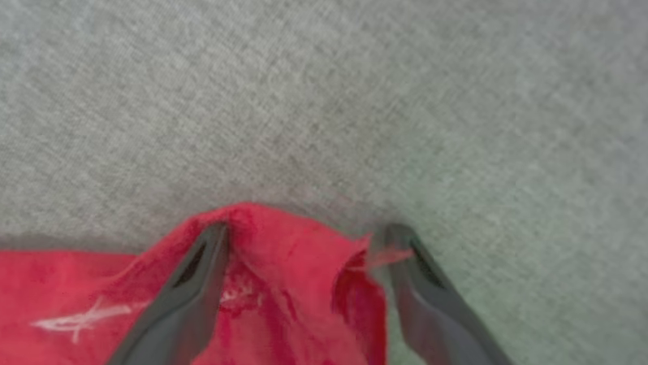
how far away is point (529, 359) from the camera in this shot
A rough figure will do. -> It's about 4 inches away.
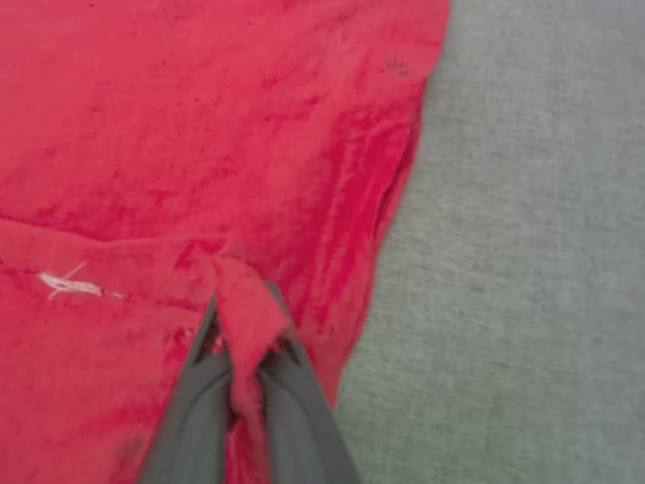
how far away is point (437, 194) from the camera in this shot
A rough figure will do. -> It's about 6 inches away.
